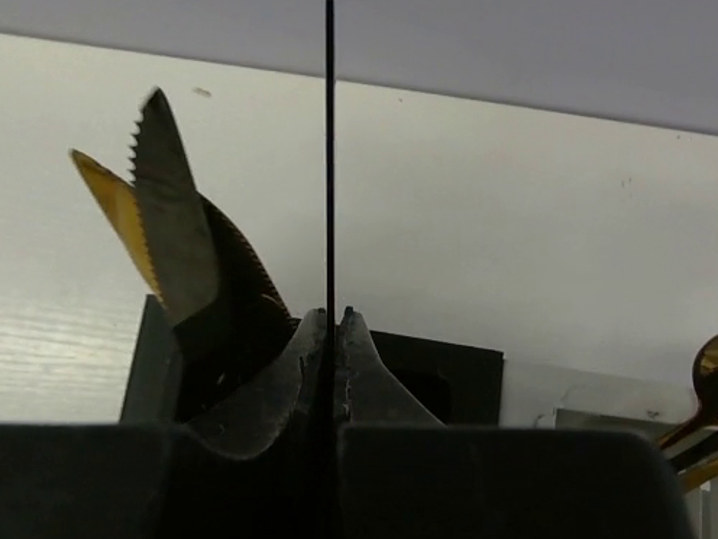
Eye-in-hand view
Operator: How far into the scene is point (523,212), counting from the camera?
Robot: 0.321 m
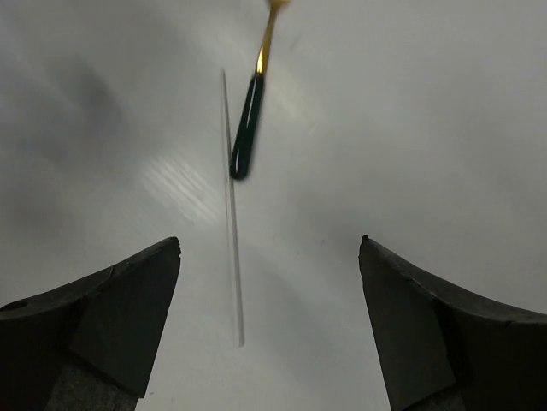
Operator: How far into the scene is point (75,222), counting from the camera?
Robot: 0.294 m
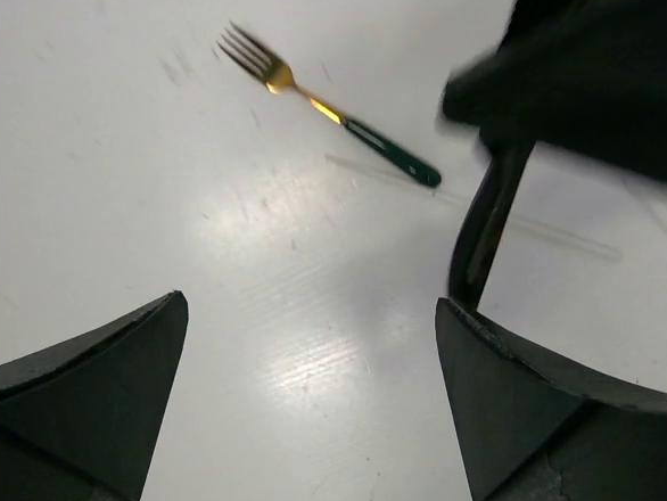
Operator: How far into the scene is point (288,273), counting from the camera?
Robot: 0.355 m
